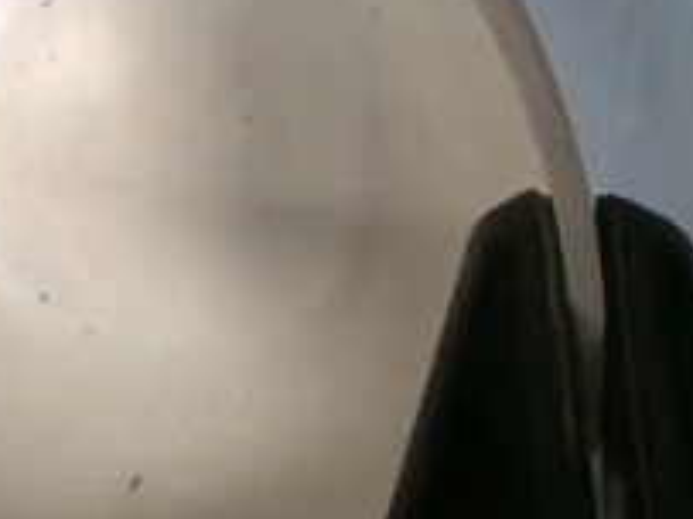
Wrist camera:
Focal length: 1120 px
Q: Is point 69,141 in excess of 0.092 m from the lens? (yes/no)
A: yes
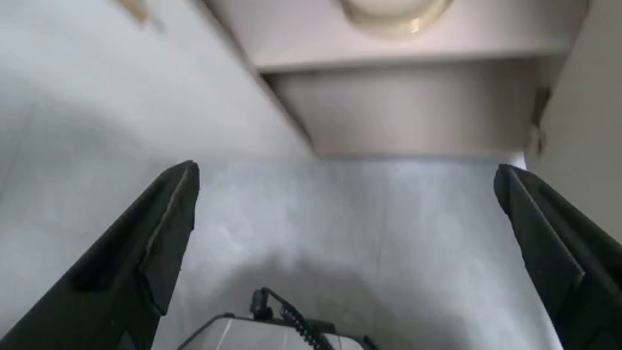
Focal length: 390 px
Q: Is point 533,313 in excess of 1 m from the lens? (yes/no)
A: no
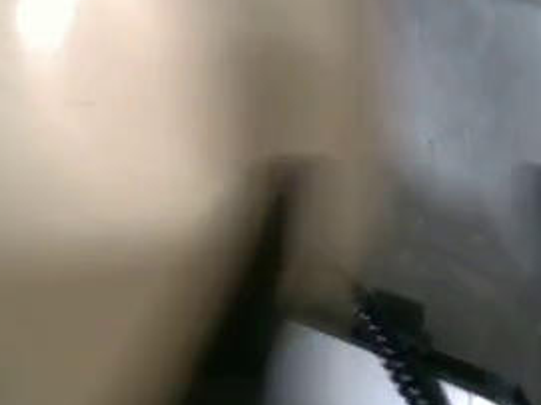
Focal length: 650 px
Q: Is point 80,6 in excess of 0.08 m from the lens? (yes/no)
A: yes
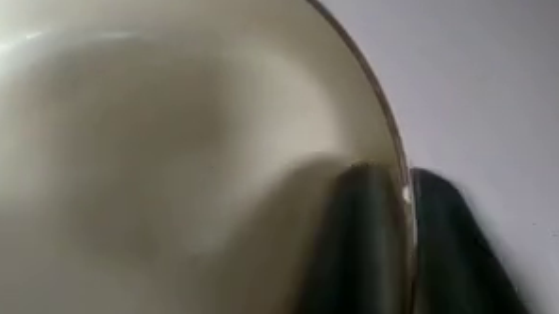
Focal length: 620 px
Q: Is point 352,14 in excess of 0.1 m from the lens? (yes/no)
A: yes
